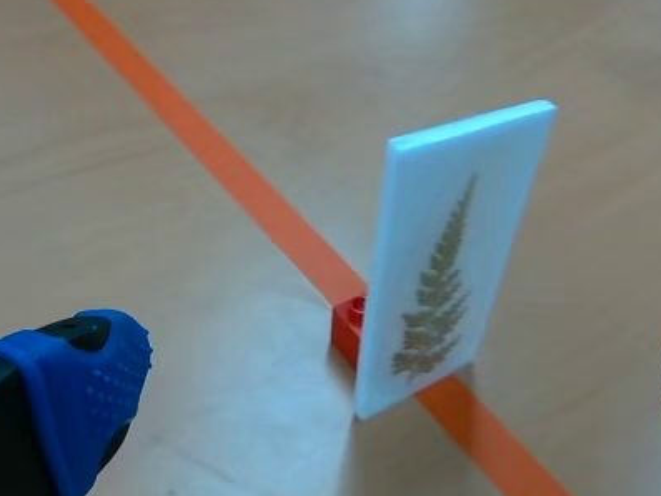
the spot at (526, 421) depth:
23 cm
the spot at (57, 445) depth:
9 cm
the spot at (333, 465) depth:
21 cm
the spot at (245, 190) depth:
29 cm
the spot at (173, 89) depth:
34 cm
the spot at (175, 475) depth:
20 cm
